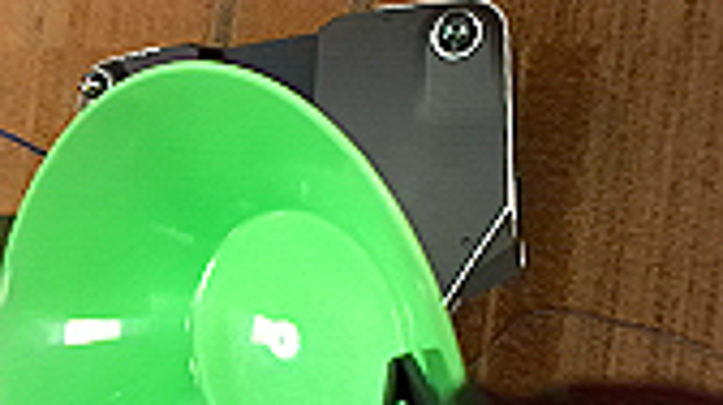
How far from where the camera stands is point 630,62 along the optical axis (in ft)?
2.04

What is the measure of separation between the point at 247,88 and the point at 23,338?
0.15 meters

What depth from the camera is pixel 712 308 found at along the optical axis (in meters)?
0.58

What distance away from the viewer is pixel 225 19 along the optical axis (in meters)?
0.87

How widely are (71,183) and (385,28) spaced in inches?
14.96

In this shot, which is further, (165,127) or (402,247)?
(165,127)

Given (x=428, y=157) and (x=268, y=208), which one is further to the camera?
(x=428, y=157)

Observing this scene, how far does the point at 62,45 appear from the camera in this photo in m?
1.03

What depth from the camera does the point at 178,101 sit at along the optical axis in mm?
153

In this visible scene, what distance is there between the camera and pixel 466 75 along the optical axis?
0.42 meters

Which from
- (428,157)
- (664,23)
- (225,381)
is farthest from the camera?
(664,23)

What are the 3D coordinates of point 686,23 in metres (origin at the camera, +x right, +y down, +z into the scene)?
(0.505, -0.277, 0.601)

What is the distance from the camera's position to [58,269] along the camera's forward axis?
17.2cm

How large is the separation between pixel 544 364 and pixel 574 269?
16.4 cm

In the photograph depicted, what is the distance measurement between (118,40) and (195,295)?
103.8cm

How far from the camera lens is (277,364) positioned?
0.17 metres

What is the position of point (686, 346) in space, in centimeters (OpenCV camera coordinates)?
(49.1, 21.8, 58.5)
